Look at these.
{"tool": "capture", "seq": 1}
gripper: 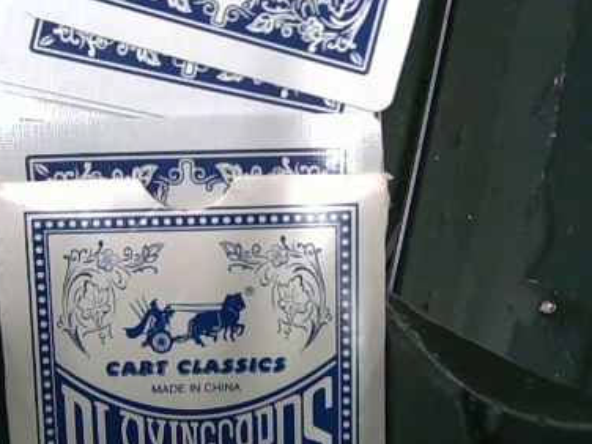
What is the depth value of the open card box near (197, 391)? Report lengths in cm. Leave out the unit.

10.1

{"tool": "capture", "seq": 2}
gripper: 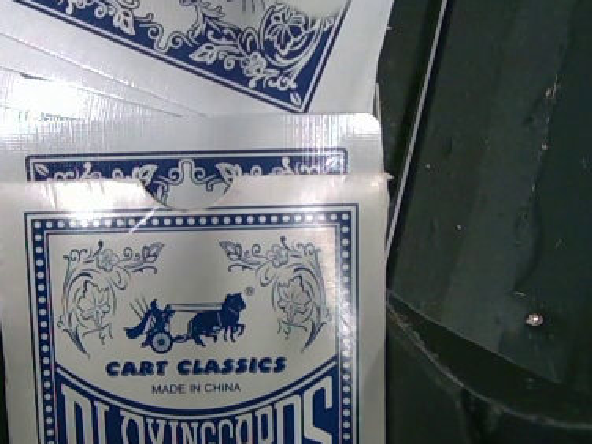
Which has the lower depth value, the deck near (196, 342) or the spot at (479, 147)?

deck near (196, 342)

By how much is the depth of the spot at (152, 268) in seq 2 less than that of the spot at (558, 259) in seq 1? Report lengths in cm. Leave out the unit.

24.0

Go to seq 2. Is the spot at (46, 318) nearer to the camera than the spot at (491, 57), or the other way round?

spot at (46, 318)

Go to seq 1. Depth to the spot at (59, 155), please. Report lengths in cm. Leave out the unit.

9.8

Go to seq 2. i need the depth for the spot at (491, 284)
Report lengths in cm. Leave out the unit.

33.3

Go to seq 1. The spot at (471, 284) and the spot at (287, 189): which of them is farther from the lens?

spot at (471, 284)

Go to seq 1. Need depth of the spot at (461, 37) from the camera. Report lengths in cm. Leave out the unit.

34.3

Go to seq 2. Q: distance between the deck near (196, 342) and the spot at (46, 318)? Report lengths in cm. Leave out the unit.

2.5

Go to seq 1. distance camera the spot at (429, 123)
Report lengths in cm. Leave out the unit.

34.1

